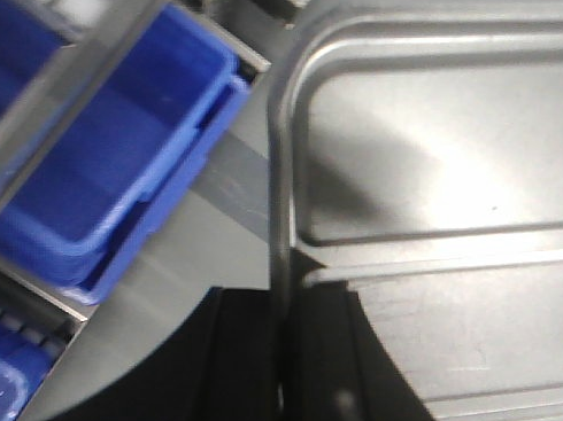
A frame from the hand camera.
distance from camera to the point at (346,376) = 0.08 metres
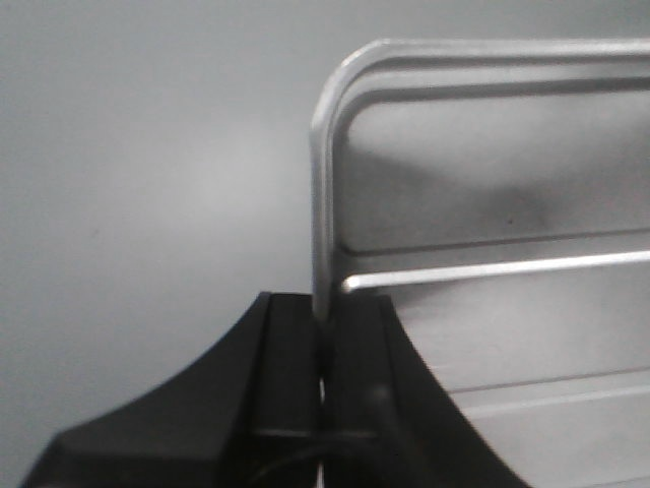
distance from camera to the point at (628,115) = 0.14 metres
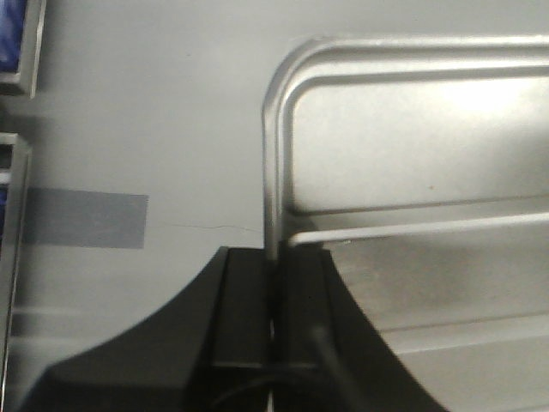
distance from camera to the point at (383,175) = 0.14 metres
